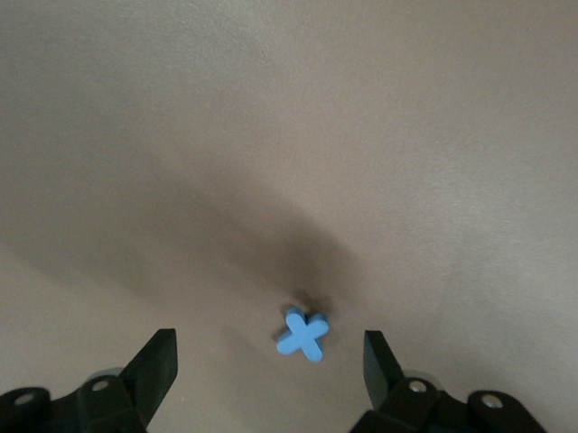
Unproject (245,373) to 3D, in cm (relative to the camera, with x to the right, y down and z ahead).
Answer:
(-2.6, 8.5, 19.4)

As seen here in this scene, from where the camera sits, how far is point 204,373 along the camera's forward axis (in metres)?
0.195

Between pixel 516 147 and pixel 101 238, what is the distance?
0.682ft

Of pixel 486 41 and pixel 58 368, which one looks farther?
pixel 58 368

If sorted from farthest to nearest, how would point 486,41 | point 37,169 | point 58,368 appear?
point 58,368, point 37,169, point 486,41

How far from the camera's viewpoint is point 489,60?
153 millimetres

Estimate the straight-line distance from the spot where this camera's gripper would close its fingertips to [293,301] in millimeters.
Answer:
29

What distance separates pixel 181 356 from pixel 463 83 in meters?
0.199

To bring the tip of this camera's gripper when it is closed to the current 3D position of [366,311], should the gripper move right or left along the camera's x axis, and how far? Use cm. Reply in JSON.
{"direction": "right", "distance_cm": 4.9}

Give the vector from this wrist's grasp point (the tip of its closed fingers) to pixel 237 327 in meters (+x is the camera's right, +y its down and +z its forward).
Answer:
(-0.019, -0.005, 0.023)

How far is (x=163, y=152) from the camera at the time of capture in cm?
16.9

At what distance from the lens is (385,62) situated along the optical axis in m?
0.155

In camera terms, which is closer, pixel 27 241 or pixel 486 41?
pixel 486 41

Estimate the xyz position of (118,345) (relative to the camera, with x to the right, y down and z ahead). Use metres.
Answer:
(-0.097, 0.070, 0.194)

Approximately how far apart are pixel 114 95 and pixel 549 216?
215mm

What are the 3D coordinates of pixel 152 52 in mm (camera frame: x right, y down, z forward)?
(-64, -77, 159)

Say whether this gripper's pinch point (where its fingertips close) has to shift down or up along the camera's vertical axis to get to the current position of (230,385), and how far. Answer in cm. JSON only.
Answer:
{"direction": "down", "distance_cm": 3.1}

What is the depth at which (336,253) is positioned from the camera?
17.6cm

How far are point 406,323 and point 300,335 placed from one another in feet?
0.184

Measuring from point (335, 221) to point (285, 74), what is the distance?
0.238 feet

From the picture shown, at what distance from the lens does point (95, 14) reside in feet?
0.514

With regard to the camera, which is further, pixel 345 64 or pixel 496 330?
pixel 496 330

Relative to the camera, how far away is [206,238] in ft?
0.584

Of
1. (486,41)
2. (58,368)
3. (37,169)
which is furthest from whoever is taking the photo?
(58,368)

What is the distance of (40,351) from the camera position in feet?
0.646

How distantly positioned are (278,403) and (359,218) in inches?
4.53

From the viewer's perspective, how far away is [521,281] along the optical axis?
6.86 inches
